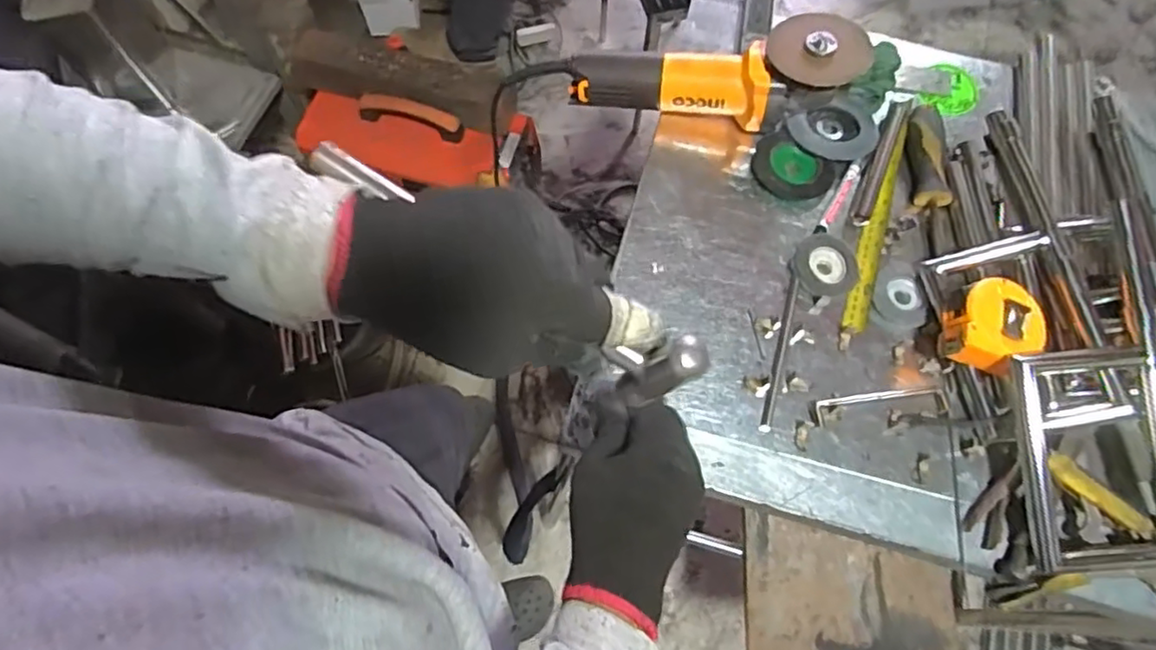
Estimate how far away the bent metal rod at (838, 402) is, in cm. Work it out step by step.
Edges: (809, 414), (944, 396)
Real span: about 12.1 cm
Span in pixels = sqrt((944 - 809)^2 + (414 - 396)^2) = 136 px
Focal length: about 640 px
Distance = focal length * real span / span in pixels = 640 * 12.1 / 136 = 56.9 cm
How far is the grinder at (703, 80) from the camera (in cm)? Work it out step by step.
Edges: (572, 101), (873, 47)
Real span: about 31.1 cm
Span in pixels = sqrt((873 - 572)^2 + (101 - 47)^2) = 306 px
Distance = focal length * real span / span in pixels = 640 * 31.1 / 306 = 65.0 cm
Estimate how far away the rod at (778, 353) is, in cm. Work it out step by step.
Edges: (796, 276), (765, 433)
Real span: about 14.8 cm
Span in pixels = sqrt((796 - 765)^2 + (433 - 276)^2) = 160 px
Distance = focal length * real span / span in pixels = 640 * 14.8 / 160 = 59.2 cm
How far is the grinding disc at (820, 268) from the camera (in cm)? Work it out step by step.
Edges: (790, 264), (857, 264)
Real span: about 6.5 cm
Span in pixels = 857 - 790 = 67 px
Distance = focal length * real span / span in pixels = 640 * 6.5 / 67 = 62.1 cm
